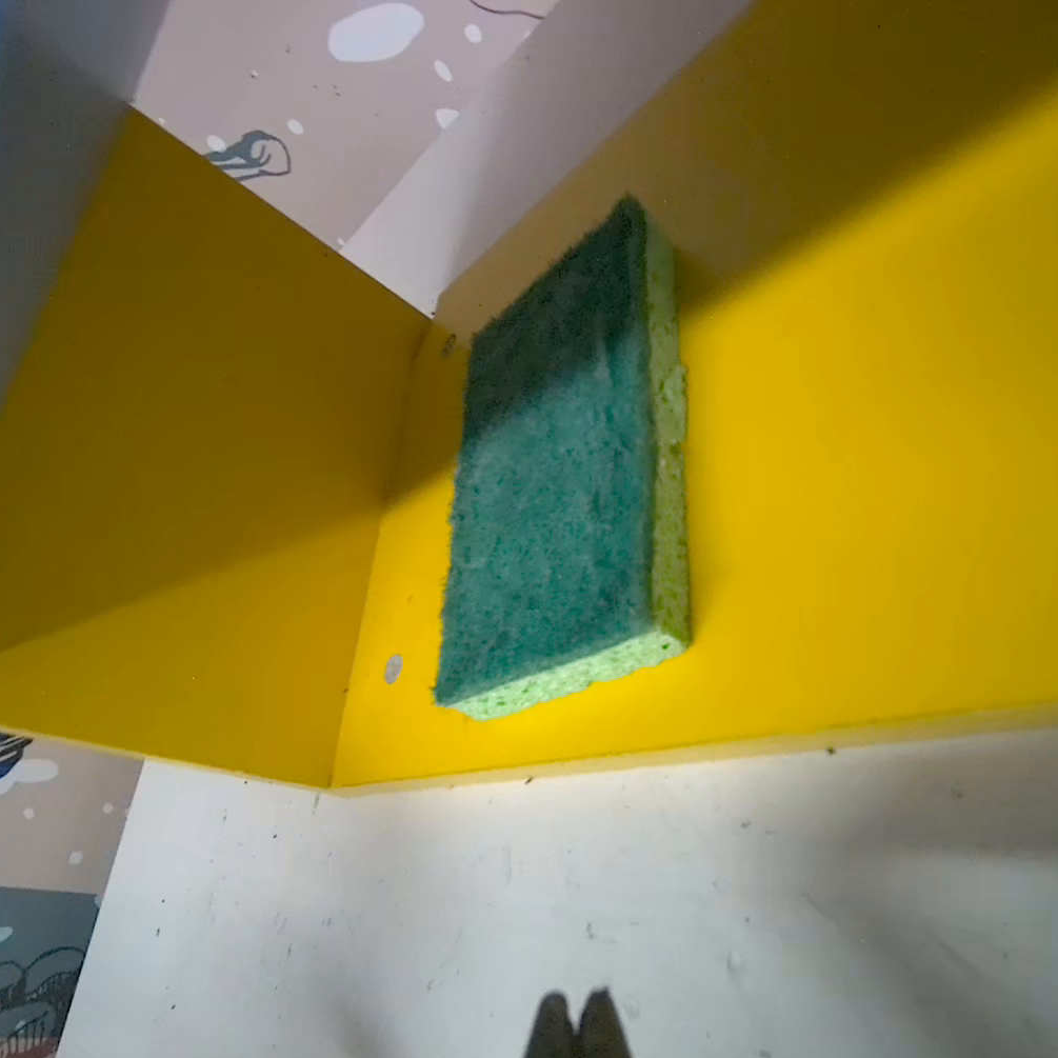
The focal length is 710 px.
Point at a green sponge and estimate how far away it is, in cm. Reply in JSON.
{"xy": [570, 607], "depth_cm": 15.2}
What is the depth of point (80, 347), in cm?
22.1
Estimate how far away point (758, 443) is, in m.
0.151
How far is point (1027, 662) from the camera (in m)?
0.102
